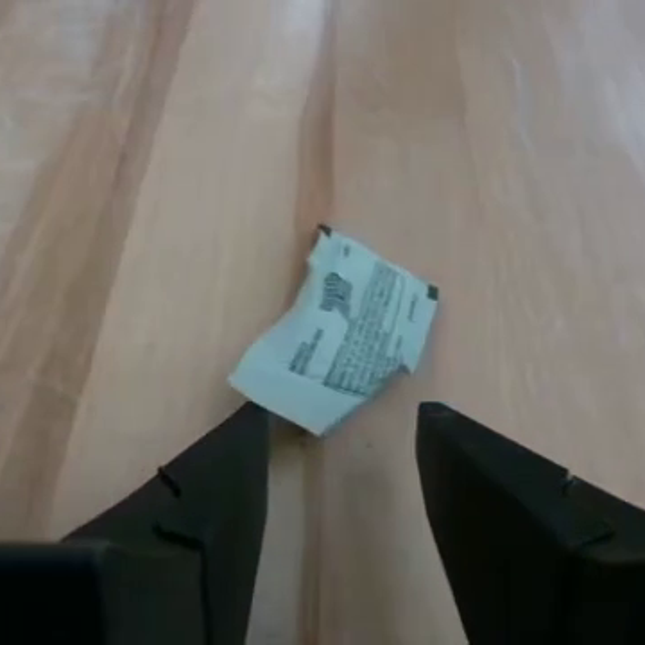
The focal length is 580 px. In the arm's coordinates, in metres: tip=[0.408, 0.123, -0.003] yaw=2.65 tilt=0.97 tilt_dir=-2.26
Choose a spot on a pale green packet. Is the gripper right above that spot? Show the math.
Pale green packet: at (346, 337)
Spot straight below the gripper: (334, 429)
Gap right in the picture: about 0.003 m
Gap up in the picture: about 0.021 m
Picture right, in the arm's axes = (cos(yaw), sin(yaw)) = (cos(2.65), sin(2.65)) = (-0.882, 0.472)
Picture up, in the arm's axes = (-sin(yaw), cos(yaw)) = (-0.472, -0.882)
Move = gap right * picture right + gap up * picture up = 0.003 * (-0.882, 0.472) + 0.021 * (-0.472, -0.882) = (-0.013, -0.017) m
Target = tip + move = (0.408, 0.123) + (-0.013, -0.017) = (0.395, 0.106) m
Distance to move = sqrt((-0.013)^2 + (-0.017)^2) = 0.021 m
Lined up (within 0.02 m)? 0.021 >= 0.02, so no
